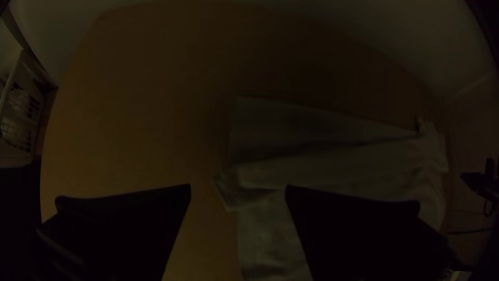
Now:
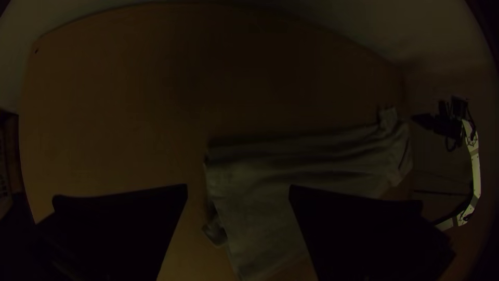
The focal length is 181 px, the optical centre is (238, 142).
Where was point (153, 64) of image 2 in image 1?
[200, 34]
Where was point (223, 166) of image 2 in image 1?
[252, 119]
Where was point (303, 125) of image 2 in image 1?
[338, 104]
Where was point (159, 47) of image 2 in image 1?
[207, 24]
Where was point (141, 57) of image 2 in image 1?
[192, 29]
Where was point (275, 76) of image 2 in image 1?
[309, 59]
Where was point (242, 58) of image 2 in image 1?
[279, 40]
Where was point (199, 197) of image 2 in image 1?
[220, 147]
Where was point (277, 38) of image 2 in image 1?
[311, 34]
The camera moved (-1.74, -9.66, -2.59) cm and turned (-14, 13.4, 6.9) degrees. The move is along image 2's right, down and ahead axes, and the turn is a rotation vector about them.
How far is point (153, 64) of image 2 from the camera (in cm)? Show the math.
Match in image 1: (200, 34)
Lens distortion: too large to triangulate
Depth by eye ~ 18.0 cm
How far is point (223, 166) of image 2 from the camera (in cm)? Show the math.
Match in image 1: (252, 119)
Lens distortion: small
Corrected for the turn = (252, 119) rotated by (14, -13.4, -6.9) degrees = (203, 72)
Parallax in y = 72 - 166 = -94 px
Pixels from centre = 72 - 142 = -70 px
Depth = (focal length * move down - pixels from centre * move ahead) / parallax = (181 * (-9.66) - (-70) * (-2.59)) / (-94) = (-1748.46 - 181.3) / (-94) = -1929.76 / (-94) = 20.5 cm
